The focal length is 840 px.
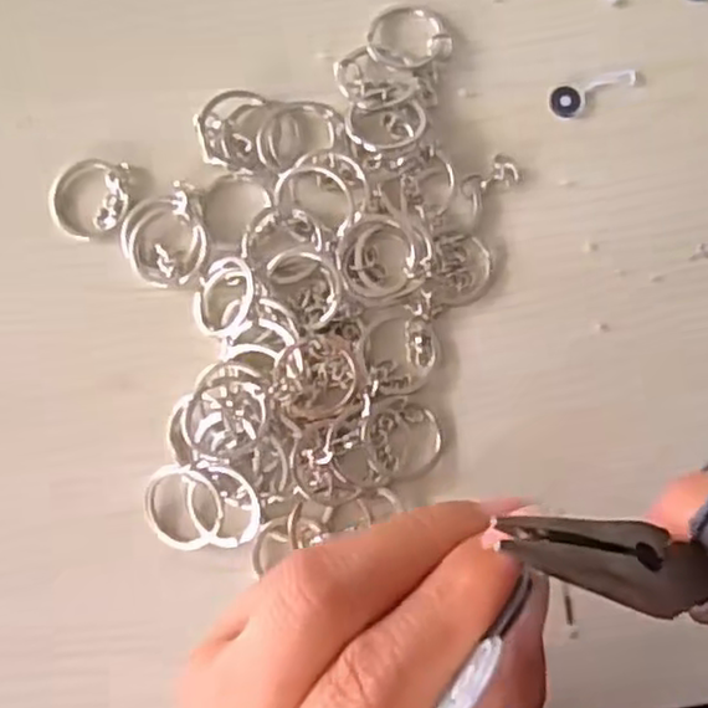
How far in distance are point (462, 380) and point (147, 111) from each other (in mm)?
129

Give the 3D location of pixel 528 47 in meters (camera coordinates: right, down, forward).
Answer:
(0.056, -0.098, 0.259)

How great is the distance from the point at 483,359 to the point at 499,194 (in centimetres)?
5.2

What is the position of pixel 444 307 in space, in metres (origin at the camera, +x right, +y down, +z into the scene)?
(0.028, -0.014, 0.251)

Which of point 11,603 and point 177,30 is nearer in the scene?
point 177,30

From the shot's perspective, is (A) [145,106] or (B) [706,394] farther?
(A) [145,106]

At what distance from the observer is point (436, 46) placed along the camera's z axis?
10.26 inches

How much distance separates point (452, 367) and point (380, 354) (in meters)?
0.022

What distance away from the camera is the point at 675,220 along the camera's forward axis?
0.248 m

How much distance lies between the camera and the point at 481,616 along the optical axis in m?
0.143

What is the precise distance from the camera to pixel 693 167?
249 millimetres

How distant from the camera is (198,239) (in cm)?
26.2

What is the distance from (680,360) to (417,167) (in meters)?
0.099

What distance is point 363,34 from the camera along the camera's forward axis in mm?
264

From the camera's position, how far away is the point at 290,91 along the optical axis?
26.4 centimetres

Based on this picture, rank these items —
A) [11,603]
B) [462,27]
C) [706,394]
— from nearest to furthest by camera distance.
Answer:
[706,394] < [462,27] < [11,603]

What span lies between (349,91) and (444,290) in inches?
2.72

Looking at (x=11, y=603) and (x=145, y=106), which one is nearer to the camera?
(x=145, y=106)

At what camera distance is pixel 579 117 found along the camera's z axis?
10.01 inches

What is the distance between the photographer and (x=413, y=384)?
0.250 metres

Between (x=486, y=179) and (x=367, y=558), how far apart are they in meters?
0.141

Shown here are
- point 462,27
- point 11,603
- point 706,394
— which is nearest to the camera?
point 706,394

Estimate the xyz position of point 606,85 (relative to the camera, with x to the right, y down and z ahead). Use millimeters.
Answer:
(80, -85, 255)
